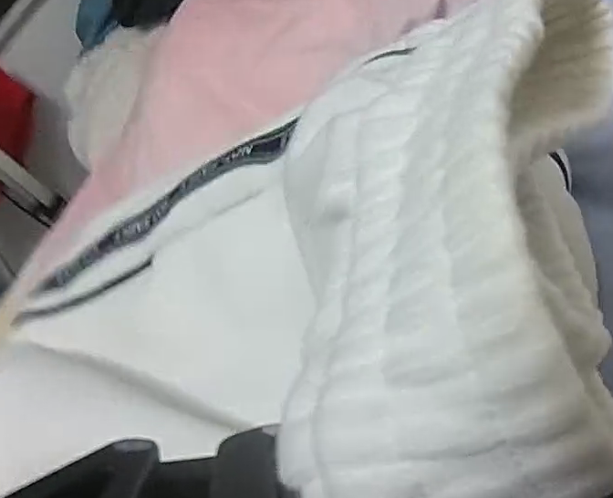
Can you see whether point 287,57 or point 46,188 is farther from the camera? Point 46,188 lies farther out.
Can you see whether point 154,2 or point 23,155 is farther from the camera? Point 23,155 lies farther out.
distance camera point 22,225 I'd estimate 1.66 meters.
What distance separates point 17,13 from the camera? Maybe 1.51 meters.
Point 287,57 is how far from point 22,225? About 1.46 meters apart.
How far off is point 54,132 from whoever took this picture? Roughly 1.66 meters.
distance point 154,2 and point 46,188 Best guess: 0.48 meters.
